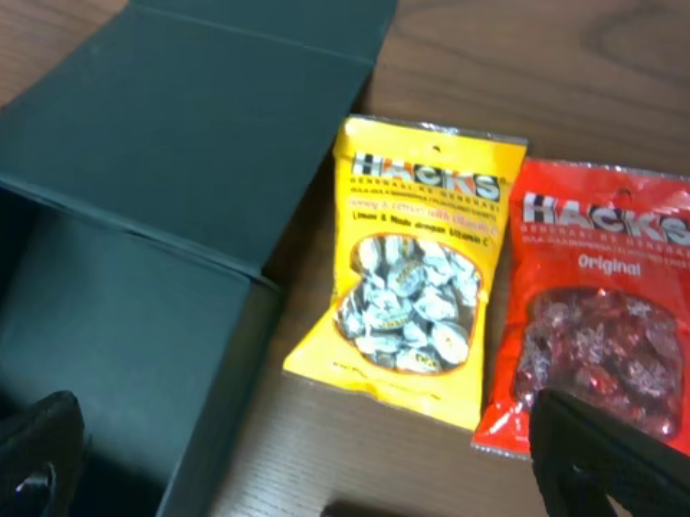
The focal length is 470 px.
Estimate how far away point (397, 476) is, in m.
0.273
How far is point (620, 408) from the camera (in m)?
0.234
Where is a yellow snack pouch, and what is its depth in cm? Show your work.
Pixel: (391, 346)
Edges: (380, 400), (428, 124)
Size in the image = √((428 - 380)² + (400 - 124)²) = 280 px
Real size ≈ 16.7 cm
Depth = focal length · real size / size in the image = 470 · 16.7 / 280 = 28.0 cm
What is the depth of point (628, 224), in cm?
25.4
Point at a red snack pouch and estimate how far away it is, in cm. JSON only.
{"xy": [617, 229], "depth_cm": 25.4}
